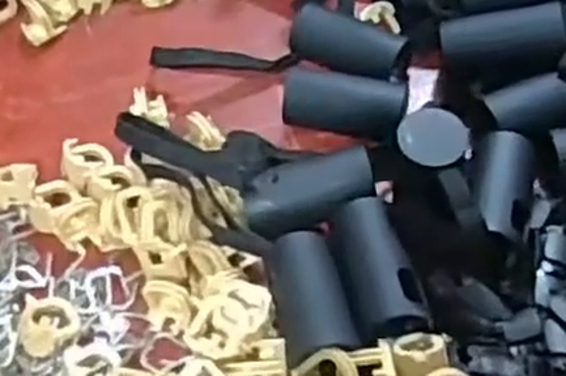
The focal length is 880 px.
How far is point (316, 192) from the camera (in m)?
0.40
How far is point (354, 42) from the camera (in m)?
0.46
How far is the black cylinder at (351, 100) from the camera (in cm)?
45.1
